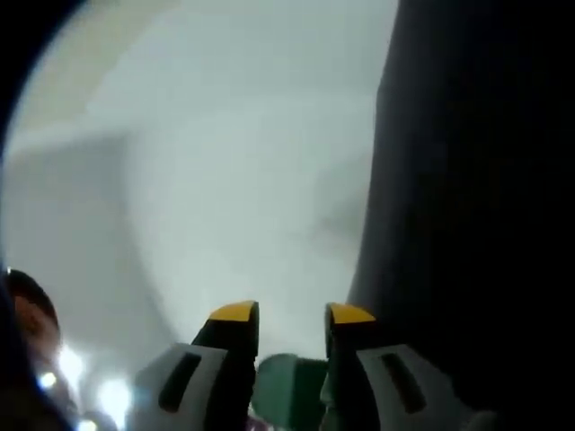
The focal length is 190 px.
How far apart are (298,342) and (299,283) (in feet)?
1.543

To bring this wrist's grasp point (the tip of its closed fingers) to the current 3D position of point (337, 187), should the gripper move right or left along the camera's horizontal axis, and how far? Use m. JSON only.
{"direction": "right", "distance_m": 0.150}

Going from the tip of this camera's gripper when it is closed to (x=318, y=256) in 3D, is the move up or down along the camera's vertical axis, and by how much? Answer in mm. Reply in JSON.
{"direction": "down", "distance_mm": 97}

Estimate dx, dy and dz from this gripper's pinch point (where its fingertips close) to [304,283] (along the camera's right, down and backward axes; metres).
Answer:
(0.054, 0.230, -0.652)

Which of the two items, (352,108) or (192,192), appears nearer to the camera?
(352,108)

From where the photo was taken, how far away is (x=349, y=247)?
2.182 feet

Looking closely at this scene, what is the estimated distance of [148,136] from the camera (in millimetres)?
769

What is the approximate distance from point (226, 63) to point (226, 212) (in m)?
0.584

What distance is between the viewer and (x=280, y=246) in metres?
0.757

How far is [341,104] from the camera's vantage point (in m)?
0.515

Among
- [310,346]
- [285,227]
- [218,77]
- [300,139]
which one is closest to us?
[218,77]

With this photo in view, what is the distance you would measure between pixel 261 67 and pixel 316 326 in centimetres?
108.4

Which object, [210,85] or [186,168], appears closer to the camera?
[210,85]

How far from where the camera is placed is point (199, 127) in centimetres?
68.8

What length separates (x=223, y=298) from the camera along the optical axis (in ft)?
3.220

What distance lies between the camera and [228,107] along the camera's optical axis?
0.635 m

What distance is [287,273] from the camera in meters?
0.791

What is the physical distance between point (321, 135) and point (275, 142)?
16.3cm

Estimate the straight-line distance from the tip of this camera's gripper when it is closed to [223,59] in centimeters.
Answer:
51.1

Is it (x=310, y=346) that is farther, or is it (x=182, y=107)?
(x=310, y=346)

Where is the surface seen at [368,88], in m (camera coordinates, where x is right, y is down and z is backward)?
(0.249, -0.402, -0.455)

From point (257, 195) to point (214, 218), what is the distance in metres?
0.252

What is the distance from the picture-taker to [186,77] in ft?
1.279

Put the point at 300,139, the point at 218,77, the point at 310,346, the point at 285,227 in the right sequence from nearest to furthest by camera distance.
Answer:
the point at 218,77 → the point at 300,139 → the point at 285,227 → the point at 310,346

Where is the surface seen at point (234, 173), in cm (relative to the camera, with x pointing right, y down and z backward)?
(-21.7, -17.1, -71.8)

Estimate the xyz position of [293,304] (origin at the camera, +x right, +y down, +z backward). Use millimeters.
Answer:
(21, 421, -842)

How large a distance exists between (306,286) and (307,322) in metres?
0.246
